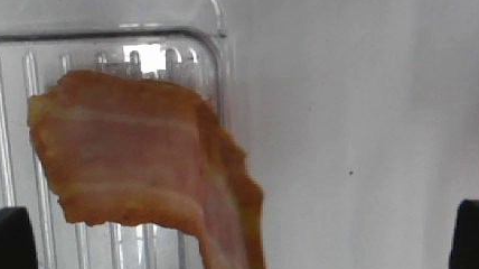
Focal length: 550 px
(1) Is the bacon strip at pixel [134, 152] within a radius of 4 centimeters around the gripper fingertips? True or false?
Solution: False.
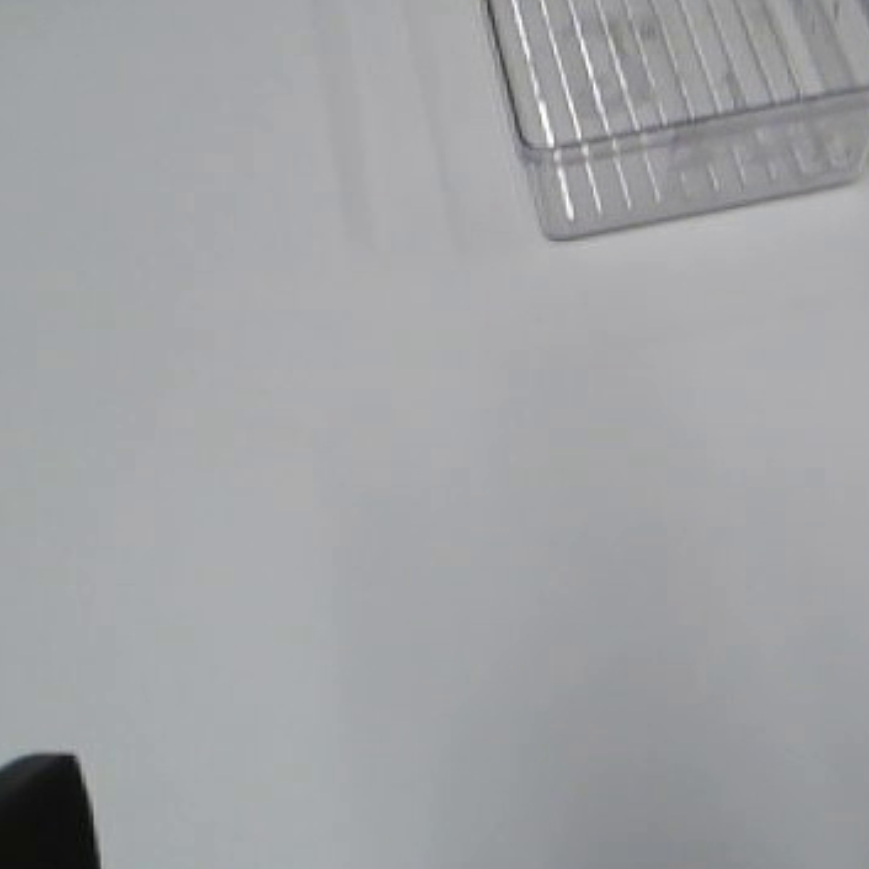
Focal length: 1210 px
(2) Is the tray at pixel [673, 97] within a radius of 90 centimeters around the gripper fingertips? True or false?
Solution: True.
